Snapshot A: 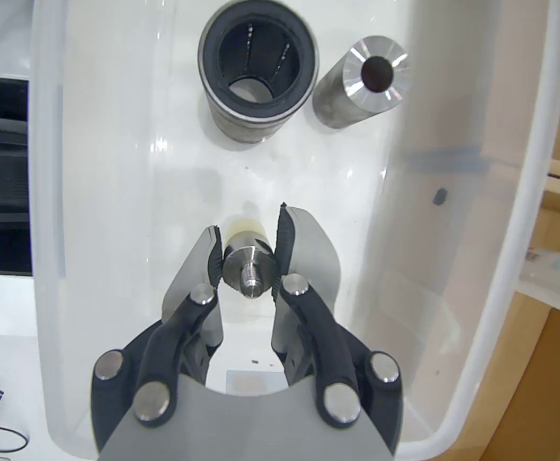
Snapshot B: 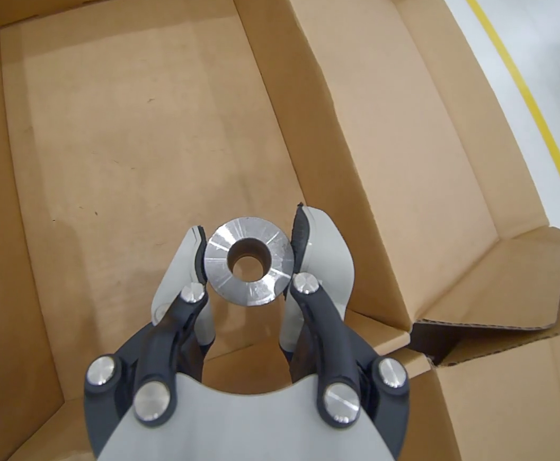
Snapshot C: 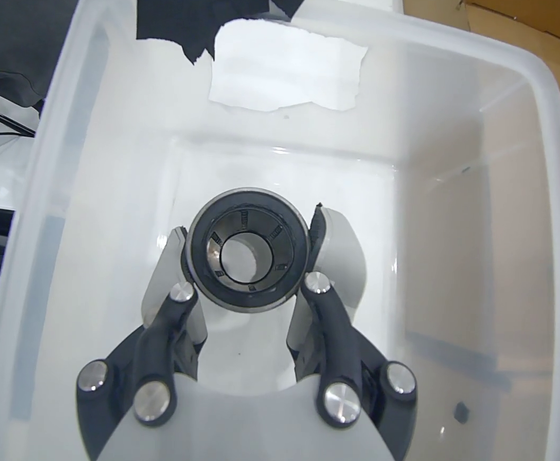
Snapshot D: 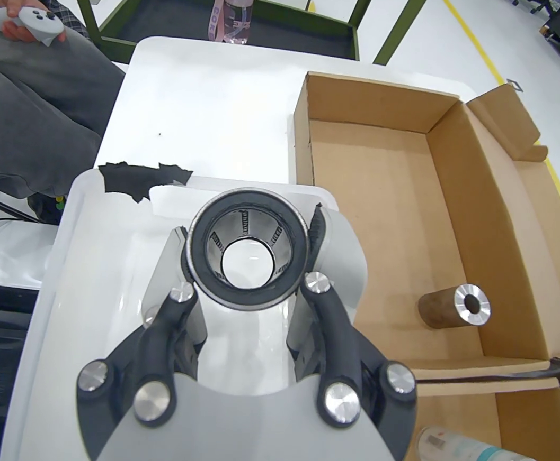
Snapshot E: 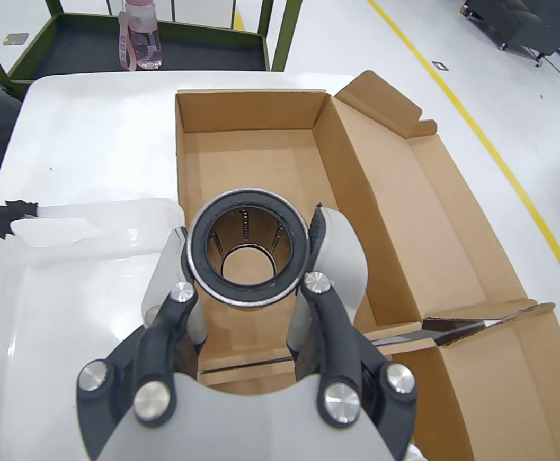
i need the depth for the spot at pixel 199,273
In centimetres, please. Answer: The camera is separated from the spot at pixel 199,273 by 10.2 centimetres.
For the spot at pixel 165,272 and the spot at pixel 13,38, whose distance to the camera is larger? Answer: In this photo, of the spot at pixel 165,272 and the spot at pixel 13,38, the more distant one is the spot at pixel 13,38.
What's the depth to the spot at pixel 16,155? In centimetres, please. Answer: The distance from the camera to the spot at pixel 16,155 is 29.9 centimetres.
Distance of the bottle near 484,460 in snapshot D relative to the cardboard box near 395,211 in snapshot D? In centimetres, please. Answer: The Euclidean distance from the cardboard box near 395,211 in snapshot D to the bottle near 484,460 in snapshot D measures 24.3 centimetres.
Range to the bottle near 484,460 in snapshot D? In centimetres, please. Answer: The camera sees the bottle near 484,460 in snapshot D at a depth of 17.2 centimetres.
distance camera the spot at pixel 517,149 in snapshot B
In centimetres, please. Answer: Measured from the camera, the spot at pixel 517,149 in snapshot B is 27.4 centimetres away.
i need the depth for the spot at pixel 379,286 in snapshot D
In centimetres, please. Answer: The camera depth at the spot at pixel 379,286 in snapshot D is 28.6 centimetres.
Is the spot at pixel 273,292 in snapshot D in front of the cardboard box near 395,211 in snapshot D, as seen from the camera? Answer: Yes.
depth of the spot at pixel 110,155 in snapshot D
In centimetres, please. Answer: The range from the camera to the spot at pixel 110,155 in snapshot D is 28.6 centimetres.
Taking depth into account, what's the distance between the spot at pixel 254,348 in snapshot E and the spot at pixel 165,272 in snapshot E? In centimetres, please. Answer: The spot at pixel 254,348 in snapshot E and the spot at pixel 165,272 in snapshot E sit about 19.6 centimetres from each other.
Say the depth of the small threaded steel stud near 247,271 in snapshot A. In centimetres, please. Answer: Along the camera's viewing axis, the small threaded steel stud near 247,271 in snapshot A is 10.5 centimetres out.
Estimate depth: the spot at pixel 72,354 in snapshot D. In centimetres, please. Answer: The depth of the spot at pixel 72,354 in snapshot D is 20.2 centimetres.
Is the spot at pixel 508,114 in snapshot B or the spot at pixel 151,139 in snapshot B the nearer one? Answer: Comparing how far the spot at pixel 508,114 in snapshot B and the spot at pixel 151,139 in snapshot B are from the camera, the nearer is the spot at pixel 151,139 in snapshot B.
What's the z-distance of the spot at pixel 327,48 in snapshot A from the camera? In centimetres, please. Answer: Looking through the camera, the spot at pixel 327,48 in snapshot A is about 17.1 centimetres away.
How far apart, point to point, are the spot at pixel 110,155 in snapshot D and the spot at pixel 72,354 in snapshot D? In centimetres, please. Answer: The spot at pixel 72,354 in snapshot D lies at a distance from the spot at pixel 110,155 in snapshot D of about 21.9 centimetres.
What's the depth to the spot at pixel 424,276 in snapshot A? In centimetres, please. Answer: The distance from the camera to the spot at pixel 424,276 in snapshot A comes out to 15.6 centimetres.
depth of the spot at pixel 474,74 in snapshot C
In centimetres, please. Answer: The spot at pixel 474,74 in snapshot C is at a depth of 11.4 centimetres.
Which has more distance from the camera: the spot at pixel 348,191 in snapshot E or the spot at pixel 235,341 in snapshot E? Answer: Of the spot at pixel 235,341 in snapshot E and the spot at pixel 348,191 in snapshot E, the more distant from the viewpoint is the spot at pixel 348,191 in snapshot E.
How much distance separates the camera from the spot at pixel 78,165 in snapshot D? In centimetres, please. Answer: The camera sees the spot at pixel 78,165 in snapshot D at a depth of 41.1 centimetres.
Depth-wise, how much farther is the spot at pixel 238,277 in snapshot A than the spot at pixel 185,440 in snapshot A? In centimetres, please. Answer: Behind the spot at pixel 185,440 in snapshot A, at a greater camera distance, sits the spot at pixel 238,277 in snapshot A, by 5.9 centimetres.
